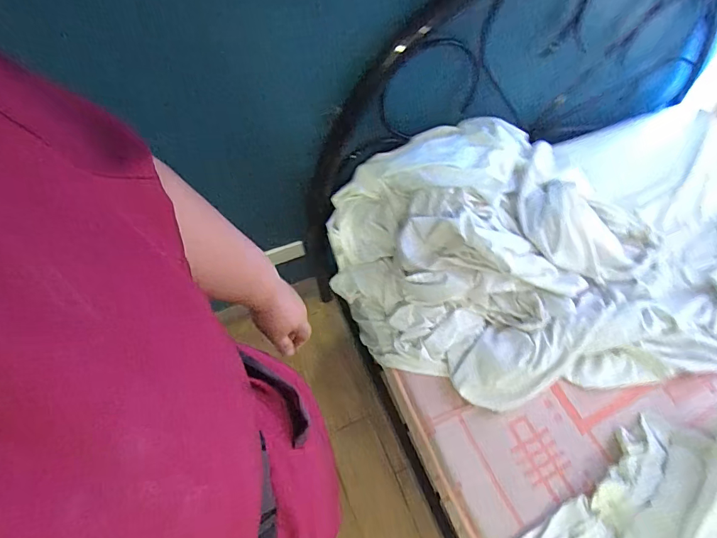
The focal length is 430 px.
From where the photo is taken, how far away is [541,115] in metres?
1.20

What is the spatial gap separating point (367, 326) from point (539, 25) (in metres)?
0.81

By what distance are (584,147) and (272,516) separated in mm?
1389

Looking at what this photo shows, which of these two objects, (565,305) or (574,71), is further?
(574,71)

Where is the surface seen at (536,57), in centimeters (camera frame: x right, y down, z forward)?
(44.1, -52.3, 102.4)

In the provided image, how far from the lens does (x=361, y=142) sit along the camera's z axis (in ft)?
3.51

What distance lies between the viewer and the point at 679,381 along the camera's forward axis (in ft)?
3.18

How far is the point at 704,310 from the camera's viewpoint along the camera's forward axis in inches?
37.76

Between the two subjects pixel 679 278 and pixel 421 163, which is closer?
pixel 421 163

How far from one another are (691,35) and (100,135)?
1.58m

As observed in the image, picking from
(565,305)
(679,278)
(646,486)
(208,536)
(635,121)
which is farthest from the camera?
(635,121)

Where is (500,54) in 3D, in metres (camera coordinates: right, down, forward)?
(0.328, -0.492, 0.960)

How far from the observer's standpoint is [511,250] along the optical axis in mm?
911

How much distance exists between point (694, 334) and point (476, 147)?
0.68 metres

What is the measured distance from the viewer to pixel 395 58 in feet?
2.91

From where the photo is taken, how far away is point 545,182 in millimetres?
1005

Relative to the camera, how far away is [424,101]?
3.289ft

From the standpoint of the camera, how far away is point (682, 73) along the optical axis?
1.32 metres

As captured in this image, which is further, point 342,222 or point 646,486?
point 342,222

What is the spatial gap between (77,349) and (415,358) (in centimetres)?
84.3

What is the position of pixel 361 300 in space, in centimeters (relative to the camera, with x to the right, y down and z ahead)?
(0.9, 7.8, 106.2)

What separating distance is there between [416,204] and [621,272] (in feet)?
1.88

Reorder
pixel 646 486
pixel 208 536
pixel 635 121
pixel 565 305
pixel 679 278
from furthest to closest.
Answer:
pixel 635 121, pixel 679 278, pixel 565 305, pixel 646 486, pixel 208 536
